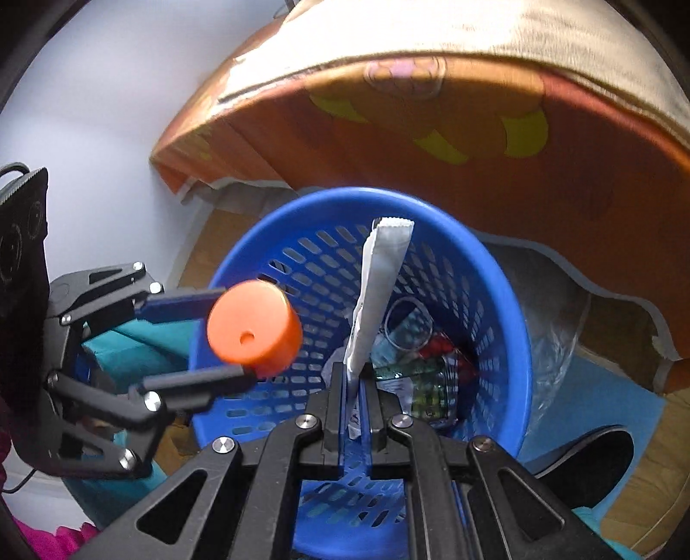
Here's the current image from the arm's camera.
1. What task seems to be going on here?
Dropping trash into a bin
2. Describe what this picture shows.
A black gripper holds a long white wrapper over a blue slotted basket with trash inside, while another gripper at the left holds an orange cylindrical object, near an orange patterned cloth.
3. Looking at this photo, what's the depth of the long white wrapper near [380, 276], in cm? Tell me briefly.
It's roughly 8.6 cm from the lens.
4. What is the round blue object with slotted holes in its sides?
A plastic basket used as a bin
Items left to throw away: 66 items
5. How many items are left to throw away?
66 items
